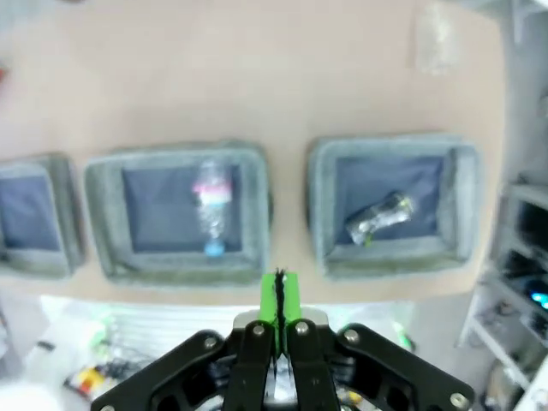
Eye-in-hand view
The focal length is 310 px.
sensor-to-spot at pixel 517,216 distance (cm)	135.6
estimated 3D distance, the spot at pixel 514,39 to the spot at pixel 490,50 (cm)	147.2
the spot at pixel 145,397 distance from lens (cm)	8.0
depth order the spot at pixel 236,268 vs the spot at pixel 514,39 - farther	spot at pixel 514,39
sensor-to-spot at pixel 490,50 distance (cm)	44.6
